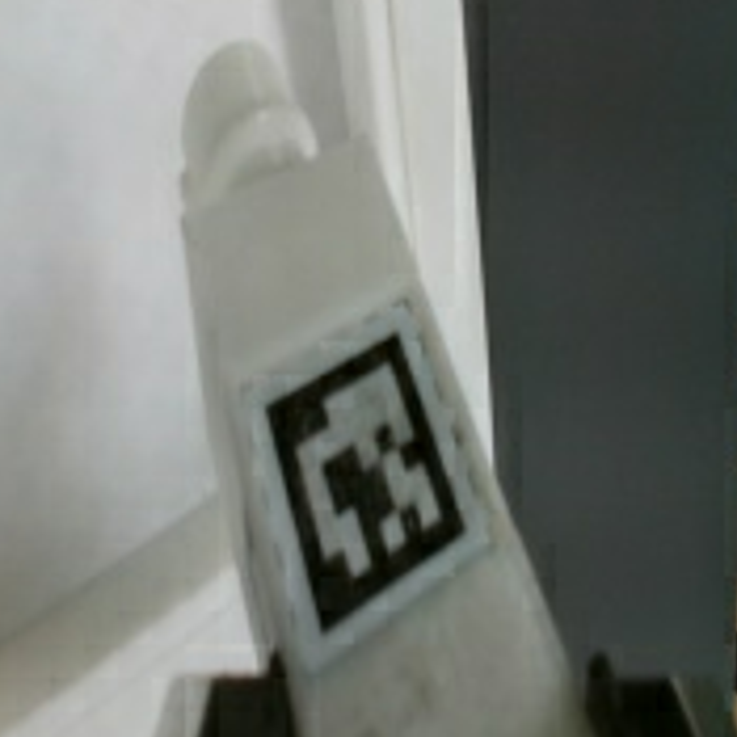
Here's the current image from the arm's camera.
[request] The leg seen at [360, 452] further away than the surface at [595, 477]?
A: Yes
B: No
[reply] B: No
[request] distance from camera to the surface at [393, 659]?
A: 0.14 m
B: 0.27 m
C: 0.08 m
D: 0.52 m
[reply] C: 0.08 m
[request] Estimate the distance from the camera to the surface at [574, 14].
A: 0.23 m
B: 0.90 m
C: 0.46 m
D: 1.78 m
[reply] A: 0.23 m
